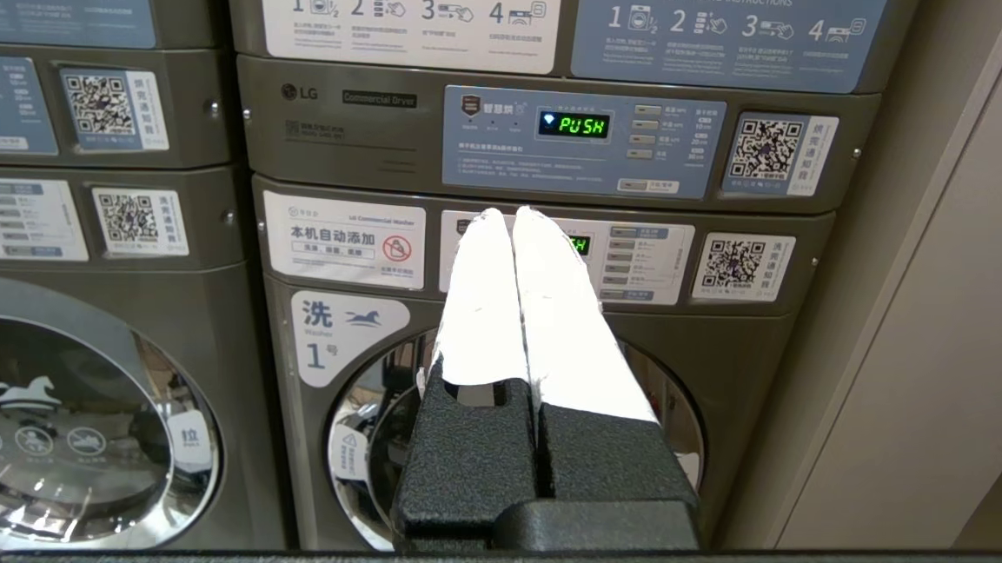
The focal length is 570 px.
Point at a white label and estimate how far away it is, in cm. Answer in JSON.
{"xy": [359, 8], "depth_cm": 53.4}
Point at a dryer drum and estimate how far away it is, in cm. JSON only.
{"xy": [378, 400], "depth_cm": 76.1}
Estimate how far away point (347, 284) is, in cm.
68.1
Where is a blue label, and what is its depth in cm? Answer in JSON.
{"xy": [683, 29], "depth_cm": 52.6}
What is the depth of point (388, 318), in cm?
69.6
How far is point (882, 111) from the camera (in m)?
0.628
